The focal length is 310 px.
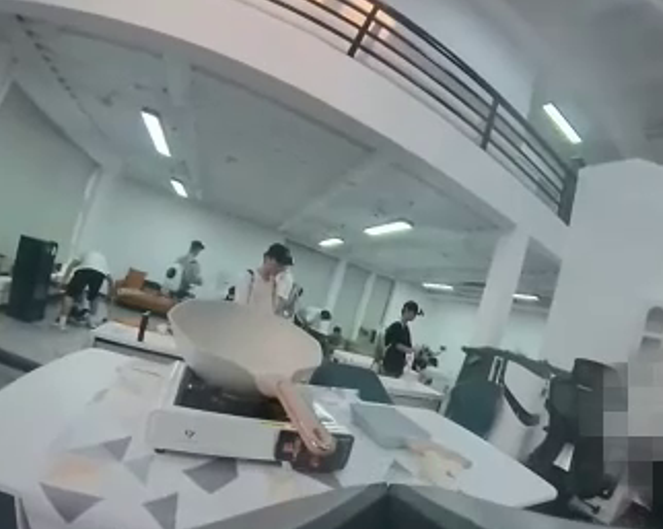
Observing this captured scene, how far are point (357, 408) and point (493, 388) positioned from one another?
1.674m

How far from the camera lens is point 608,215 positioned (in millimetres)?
2704

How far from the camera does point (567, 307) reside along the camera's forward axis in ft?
9.120

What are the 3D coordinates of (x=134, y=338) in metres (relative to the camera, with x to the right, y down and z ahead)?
(-1.274, 0.425, 1.862)

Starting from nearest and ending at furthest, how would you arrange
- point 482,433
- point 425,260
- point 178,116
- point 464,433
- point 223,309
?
point 223,309
point 464,433
point 482,433
point 178,116
point 425,260

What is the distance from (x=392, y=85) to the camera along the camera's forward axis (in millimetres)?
2365

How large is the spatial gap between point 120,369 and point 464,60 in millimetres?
3802

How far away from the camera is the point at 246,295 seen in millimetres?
2674

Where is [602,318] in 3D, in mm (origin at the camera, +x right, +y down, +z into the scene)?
(2683, 439, 2349)

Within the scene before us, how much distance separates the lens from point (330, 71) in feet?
7.272

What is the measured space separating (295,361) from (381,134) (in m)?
2.155

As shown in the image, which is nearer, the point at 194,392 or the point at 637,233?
the point at 194,392

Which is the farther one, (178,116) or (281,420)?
(178,116)

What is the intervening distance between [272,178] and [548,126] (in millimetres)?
4198

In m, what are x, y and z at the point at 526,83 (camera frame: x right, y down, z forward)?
(2.289, -2.400, 3.260)

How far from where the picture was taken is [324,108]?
7.530ft

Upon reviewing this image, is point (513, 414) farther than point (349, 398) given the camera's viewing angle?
Yes

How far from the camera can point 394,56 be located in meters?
2.643

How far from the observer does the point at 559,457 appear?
4.252 feet

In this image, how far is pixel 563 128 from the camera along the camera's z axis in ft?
12.695

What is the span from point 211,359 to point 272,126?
3.362 metres

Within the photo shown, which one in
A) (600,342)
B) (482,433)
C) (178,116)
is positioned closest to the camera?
(482,433)

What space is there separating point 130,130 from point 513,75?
17.115 ft
